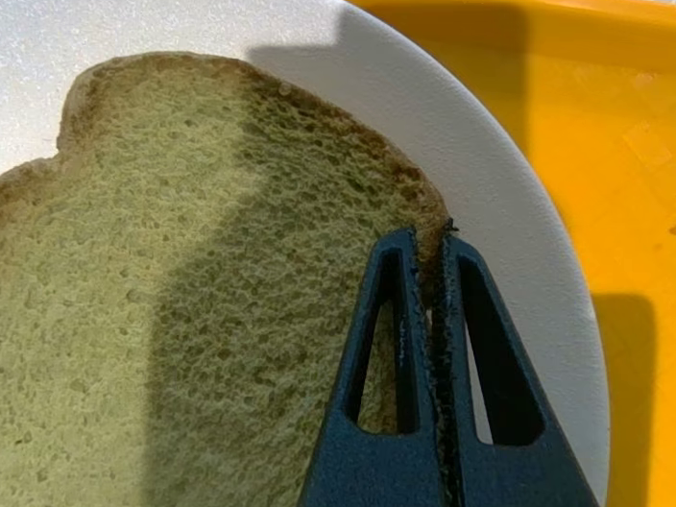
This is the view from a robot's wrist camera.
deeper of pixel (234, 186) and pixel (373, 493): pixel (234, 186)
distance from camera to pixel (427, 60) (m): 0.12
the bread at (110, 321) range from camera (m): 0.12
